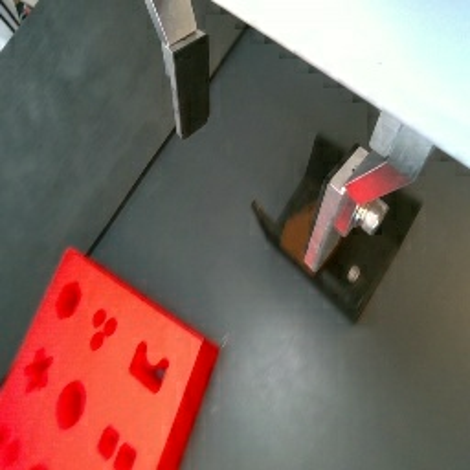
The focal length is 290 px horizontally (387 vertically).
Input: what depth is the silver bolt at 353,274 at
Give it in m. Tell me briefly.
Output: 0.30 meters, roughly.
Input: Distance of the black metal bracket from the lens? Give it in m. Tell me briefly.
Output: 0.30 meters or so.
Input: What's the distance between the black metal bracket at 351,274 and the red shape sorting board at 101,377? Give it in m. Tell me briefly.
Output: I'd say 0.28 meters.
